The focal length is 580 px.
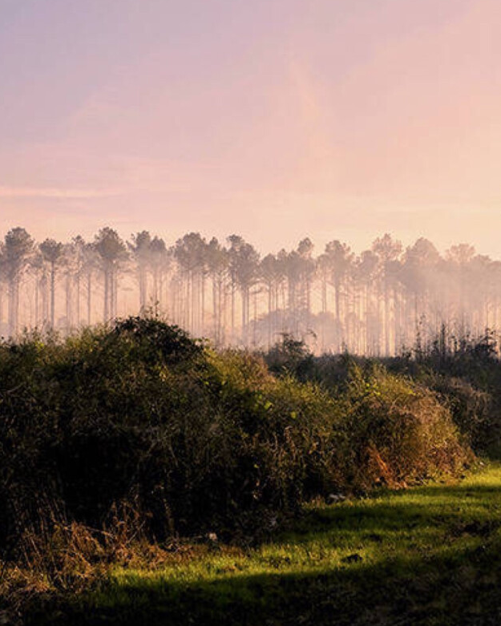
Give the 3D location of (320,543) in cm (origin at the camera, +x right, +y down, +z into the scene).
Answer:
(116, 382, 974)

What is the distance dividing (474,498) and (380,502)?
7.36 ft

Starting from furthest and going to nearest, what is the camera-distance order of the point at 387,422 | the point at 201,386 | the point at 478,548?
the point at 387,422 > the point at 201,386 > the point at 478,548

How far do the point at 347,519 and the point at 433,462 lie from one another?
547 cm

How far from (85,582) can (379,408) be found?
8834mm

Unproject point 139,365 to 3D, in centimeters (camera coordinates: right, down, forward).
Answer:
(-216, 103, 1119)

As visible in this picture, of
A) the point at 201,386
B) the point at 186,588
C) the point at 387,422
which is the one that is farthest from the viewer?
the point at 387,422

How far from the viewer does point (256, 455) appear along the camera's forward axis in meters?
11.5

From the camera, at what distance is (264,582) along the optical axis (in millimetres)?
8201

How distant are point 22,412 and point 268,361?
62.4 feet

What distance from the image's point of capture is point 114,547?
8683mm

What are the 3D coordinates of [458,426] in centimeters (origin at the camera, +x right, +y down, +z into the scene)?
(665, 362, 1877)

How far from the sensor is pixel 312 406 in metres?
13.1

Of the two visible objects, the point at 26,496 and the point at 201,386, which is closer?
the point at 26,496

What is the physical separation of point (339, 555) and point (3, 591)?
194 inches

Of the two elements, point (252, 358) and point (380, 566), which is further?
point (252, 358)

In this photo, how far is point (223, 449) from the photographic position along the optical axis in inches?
423

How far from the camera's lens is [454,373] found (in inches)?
1113

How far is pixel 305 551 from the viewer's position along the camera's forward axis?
9.43 meters

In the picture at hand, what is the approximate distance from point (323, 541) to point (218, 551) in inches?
71.2

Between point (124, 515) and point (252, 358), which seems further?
point (252, 358)

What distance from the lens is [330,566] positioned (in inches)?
349

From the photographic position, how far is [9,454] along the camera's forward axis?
8.44 metres
